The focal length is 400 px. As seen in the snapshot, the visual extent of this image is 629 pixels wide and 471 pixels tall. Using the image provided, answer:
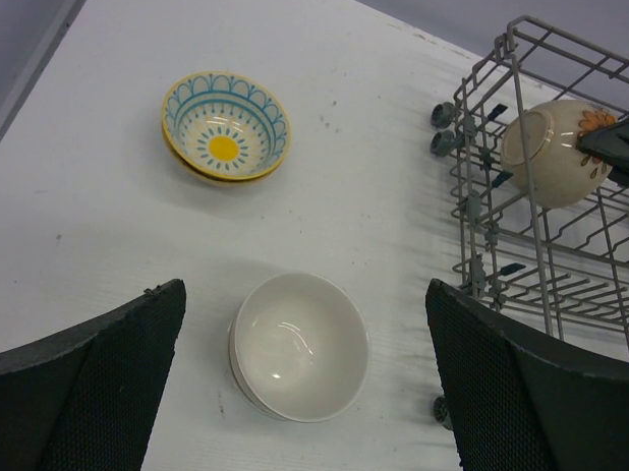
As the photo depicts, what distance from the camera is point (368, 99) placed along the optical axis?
1.747ft

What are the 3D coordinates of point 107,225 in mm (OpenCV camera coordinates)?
(-195, -9, 376)

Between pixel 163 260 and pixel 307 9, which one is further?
pixel 307 9

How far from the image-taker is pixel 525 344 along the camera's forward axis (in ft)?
0.272

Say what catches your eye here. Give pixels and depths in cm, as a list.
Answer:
- white bowls (298, 345): 36.5 cm
- teal-rimmed bowl (226, 129): 42.5 cm

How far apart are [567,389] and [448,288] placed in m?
0.065

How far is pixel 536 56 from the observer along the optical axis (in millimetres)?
642

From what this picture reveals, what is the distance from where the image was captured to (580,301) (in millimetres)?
503

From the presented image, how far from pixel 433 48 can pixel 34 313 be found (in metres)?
0.615

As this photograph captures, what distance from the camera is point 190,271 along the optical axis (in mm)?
385

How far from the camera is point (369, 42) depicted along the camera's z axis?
572 millimetres

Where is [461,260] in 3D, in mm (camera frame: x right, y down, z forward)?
(181, 31, 482)

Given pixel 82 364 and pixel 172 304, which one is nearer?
pixel 82 364

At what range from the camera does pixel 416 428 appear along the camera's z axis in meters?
0.397

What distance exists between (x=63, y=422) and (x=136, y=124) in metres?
0.398

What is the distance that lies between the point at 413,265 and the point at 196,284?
0.798 ft

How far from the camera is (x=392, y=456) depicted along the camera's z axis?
0.380m

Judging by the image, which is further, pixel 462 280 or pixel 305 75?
pixel 305 75
